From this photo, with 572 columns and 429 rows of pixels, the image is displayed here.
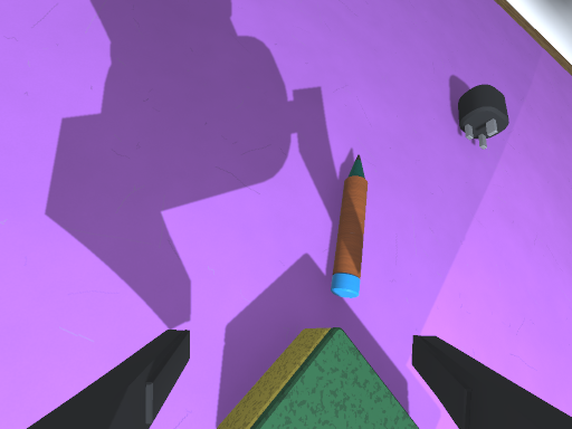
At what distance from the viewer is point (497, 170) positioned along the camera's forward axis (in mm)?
331

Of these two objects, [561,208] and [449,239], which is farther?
[561,208]

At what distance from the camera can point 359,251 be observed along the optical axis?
17.9cm

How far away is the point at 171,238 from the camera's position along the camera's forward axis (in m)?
0.15

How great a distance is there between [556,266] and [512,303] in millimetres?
111

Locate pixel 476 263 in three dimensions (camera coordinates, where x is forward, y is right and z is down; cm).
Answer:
(25.2, 16.8, 4.3)

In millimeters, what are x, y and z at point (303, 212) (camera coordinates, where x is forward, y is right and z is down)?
(192, 12, -1)

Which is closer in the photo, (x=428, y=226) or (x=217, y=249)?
(x=217, y=249)

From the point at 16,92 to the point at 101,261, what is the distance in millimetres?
98

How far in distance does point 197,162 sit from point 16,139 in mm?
84

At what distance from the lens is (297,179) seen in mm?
201

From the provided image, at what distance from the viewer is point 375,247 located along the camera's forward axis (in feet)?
0.69

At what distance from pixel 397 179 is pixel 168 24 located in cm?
21.2

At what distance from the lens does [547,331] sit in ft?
0.86

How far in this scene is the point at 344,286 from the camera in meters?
0.17

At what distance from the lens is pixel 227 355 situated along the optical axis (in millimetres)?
142

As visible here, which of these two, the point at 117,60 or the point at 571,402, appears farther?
the point at 571,402

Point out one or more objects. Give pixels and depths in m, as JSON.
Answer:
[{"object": "marker", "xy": [350, 235], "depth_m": 0.182}, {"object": "plug", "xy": [483, 113], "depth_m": 0.301}]
